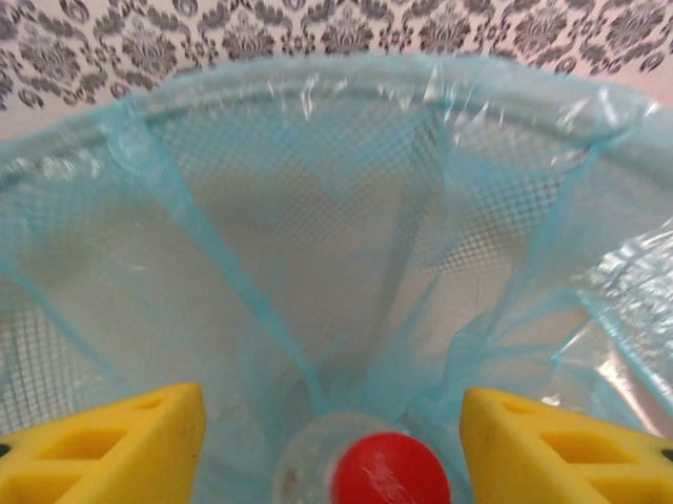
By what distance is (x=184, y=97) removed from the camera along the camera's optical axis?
0.119 metres

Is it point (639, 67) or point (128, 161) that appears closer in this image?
point (128, 161)

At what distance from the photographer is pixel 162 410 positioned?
7.6cm

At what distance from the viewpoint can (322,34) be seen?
0.807 feet

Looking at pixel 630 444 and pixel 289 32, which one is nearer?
pixel 630 444

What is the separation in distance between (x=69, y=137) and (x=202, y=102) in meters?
0.037

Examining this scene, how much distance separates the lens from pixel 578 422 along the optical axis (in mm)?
73

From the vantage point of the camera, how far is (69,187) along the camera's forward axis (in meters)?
0.118

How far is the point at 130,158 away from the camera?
0.401 feet

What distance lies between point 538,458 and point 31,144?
135 millimetres

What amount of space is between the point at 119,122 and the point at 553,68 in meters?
0.280

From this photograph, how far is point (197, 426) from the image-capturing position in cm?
9.0

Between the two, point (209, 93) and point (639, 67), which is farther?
point (639, 67)

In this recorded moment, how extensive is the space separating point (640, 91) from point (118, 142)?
0.353m

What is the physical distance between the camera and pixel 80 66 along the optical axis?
0.252 meters

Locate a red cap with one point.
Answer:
(389, 476)

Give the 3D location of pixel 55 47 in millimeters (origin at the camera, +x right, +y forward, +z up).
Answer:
(-161, 241, 122)

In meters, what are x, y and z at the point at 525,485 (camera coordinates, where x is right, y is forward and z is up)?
(0.032, 0.066, -0.037)
